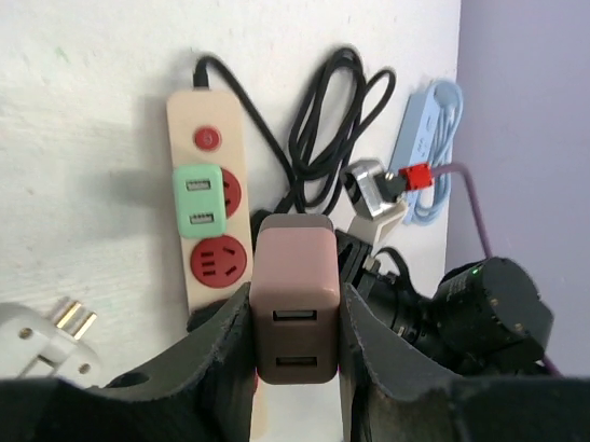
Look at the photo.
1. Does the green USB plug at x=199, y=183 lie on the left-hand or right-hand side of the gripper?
left
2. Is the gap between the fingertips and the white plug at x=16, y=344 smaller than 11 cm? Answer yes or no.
No.
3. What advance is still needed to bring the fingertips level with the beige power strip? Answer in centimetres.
14.2
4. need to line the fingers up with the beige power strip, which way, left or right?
left
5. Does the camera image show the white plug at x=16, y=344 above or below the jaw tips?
Below.
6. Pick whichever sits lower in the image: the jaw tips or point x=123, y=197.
The jaw tips.
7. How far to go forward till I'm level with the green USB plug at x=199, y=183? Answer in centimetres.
8.1
